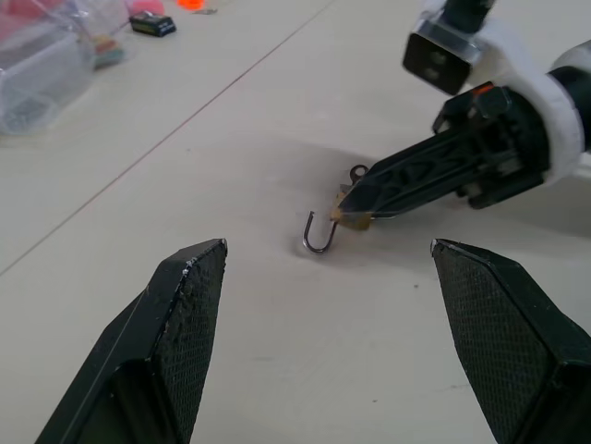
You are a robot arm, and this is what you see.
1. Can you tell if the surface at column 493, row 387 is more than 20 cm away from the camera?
No
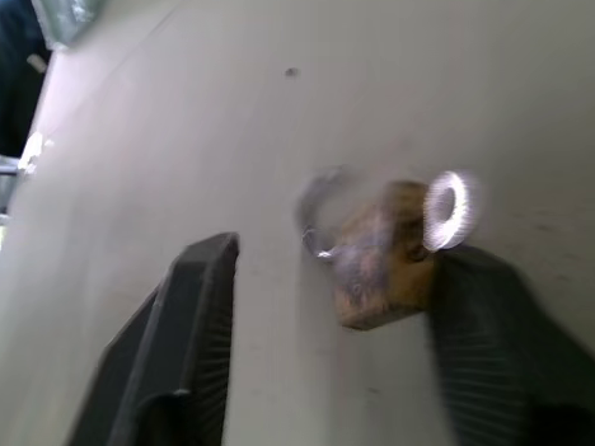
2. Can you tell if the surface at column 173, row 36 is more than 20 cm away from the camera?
Yes
